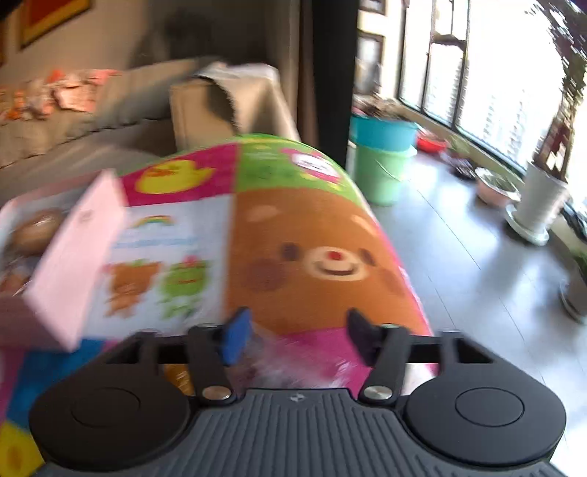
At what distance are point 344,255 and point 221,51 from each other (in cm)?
131.1

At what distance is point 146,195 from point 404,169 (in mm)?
1249

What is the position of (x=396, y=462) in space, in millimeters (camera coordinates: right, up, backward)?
(17, -38, -34)

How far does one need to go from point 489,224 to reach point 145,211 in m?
1.659

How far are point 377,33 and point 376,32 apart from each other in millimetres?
24

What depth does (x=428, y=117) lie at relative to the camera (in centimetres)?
272.1

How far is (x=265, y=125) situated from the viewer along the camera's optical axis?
23.65 inches

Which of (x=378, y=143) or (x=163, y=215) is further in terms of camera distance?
(x=378, y=143)

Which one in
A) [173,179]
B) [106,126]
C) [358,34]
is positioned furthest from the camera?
[106,126]

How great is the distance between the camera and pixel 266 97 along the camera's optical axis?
22.17 inches

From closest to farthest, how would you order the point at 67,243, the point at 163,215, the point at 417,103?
1. the point at 67,243
2. the point at 163,215
3. the point at 417,103

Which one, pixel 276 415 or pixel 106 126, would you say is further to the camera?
pixel 106 126

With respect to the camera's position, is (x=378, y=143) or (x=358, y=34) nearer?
(x=358, y=34)

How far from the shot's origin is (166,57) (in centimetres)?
98.5

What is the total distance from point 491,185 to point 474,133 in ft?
3.582

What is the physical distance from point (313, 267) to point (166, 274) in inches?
5.16

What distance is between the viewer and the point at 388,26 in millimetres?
2525

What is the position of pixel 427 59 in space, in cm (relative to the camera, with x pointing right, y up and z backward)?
(156.8, 224.3, -245.3)

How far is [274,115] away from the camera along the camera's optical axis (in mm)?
582

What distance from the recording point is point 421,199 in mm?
1482

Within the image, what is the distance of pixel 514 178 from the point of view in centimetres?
148.7

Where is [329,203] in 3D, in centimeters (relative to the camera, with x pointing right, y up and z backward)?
(3.8, 5.0, -32.0)

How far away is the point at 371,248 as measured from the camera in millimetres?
271
